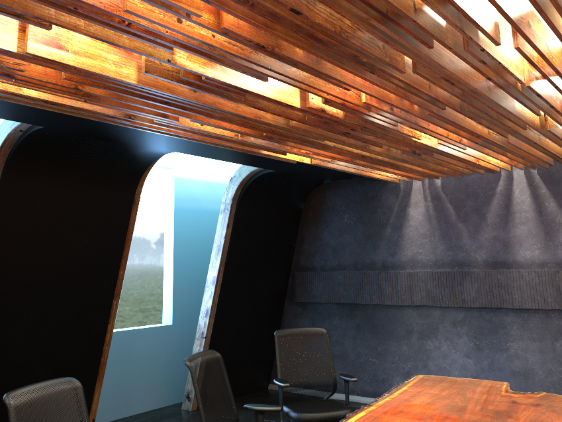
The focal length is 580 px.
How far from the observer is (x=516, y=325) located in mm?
7201

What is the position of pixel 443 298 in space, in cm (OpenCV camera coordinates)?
(207, 110, 771)

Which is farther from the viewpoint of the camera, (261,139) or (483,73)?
(261,139)

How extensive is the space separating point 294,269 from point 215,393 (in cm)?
481

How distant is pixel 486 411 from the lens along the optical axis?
4.36 m

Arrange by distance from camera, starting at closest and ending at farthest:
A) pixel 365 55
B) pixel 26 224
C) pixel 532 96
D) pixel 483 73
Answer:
1. pixel 365 55
2. pixel 483 73
3. pixel 532 96
4. pixel 26 224

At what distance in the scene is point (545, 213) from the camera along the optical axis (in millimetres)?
7043

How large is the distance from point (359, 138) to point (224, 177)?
4.69 m

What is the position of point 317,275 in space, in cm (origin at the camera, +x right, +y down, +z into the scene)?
(54, 95, 886)

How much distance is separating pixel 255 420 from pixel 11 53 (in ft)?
10.4

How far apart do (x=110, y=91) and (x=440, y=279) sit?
18.1 ft

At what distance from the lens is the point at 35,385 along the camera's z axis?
3338 mm

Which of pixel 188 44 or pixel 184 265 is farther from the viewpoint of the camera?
pixel 184 265

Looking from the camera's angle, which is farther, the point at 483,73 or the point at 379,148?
the point at 379,148

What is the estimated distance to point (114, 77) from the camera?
3.23 m

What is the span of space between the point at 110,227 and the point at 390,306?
3.97 meters

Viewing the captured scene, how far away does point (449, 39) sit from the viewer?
9.48ft

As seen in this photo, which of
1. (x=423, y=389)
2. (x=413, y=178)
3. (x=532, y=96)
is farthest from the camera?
(x=413, y=178)

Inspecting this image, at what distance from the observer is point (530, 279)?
7.10 m

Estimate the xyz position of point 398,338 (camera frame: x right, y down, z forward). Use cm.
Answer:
(156, 168, 807)

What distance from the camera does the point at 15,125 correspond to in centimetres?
494

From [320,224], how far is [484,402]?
455cm

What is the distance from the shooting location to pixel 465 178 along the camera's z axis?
7617mm
